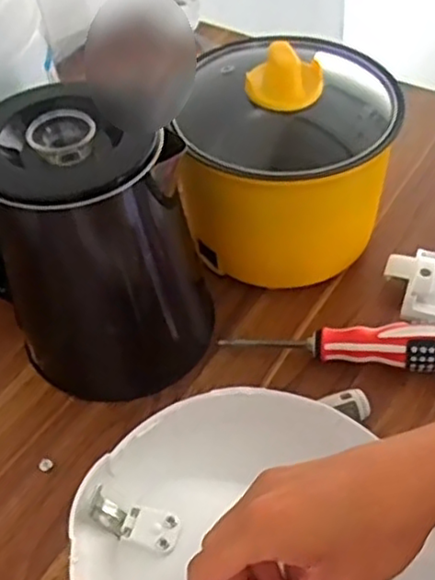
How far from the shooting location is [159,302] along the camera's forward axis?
0.482 meters

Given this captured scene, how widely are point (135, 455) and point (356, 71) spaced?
13.63 inches

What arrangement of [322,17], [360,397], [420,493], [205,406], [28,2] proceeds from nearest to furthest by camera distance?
[420,493]
[205,406]
[360,397]
[28,2]
[322,17]

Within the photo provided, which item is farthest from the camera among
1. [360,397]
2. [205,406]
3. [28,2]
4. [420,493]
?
[28,2]

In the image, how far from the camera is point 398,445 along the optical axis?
287mm

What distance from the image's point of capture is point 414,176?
2.026 ft

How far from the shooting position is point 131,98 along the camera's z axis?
1.373 feet

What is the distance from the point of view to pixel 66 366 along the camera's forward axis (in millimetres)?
478

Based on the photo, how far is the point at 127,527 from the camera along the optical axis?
35.3 cm

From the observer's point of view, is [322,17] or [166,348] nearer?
[166,348]

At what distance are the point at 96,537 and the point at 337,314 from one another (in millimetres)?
273

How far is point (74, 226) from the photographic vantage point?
1.332 feet

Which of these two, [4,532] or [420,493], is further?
[4,532]

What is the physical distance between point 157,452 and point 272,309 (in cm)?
19.1

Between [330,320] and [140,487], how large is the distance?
0.224 meters

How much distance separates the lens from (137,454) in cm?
37.7

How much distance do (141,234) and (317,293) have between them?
6.70 inches

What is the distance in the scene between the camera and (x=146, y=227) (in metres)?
0.437

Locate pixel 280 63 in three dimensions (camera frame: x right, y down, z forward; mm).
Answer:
(45, -153, 474)

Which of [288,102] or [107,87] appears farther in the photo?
[288,102]

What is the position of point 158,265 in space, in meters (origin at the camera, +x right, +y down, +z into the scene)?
(-0.040, -0.015, 0.462)

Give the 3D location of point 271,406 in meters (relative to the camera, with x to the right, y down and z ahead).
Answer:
(0.034, 0.073, 0.399)

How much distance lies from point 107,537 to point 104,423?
121mm
